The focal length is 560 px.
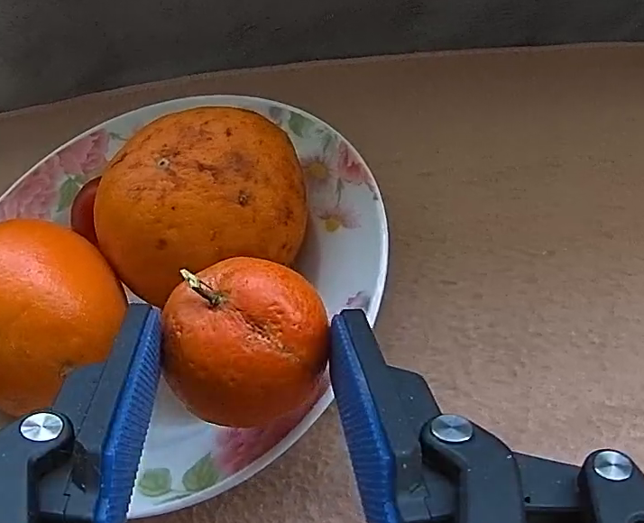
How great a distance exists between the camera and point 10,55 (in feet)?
0.815

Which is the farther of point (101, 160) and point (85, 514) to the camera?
point (101, 160)

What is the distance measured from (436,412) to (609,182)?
151 millimetres

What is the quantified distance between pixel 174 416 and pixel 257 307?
0.240 feet

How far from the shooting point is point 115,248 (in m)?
0.166

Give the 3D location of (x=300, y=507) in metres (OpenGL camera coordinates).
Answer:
(-0.004, -0.073, -0.154)

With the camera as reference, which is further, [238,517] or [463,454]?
[238,517]

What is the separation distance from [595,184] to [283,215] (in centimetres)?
12.3

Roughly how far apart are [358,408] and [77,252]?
10.8 centimetres

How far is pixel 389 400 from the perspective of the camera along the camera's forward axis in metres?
0.091

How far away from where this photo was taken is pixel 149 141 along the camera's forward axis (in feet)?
0.565

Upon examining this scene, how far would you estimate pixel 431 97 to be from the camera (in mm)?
237

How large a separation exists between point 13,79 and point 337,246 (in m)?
0.215

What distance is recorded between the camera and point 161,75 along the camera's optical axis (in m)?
0.272

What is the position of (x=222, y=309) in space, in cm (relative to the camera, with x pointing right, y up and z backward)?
(-2.1, -1.0, -11.7)

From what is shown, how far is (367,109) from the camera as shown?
0.242 metres

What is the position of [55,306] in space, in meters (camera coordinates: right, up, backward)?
(-0.074, -0.014, -0.144)

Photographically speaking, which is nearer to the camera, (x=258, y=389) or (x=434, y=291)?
(x=258, y=389)

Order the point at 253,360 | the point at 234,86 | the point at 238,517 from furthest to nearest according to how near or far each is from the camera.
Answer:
the point at 234,86, the point at 238,517, the point at 253,360

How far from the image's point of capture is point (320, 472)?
159mm

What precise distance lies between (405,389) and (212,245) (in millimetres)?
86

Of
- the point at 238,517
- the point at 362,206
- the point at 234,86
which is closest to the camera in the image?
the point at 238,517

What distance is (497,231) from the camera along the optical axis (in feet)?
0.646
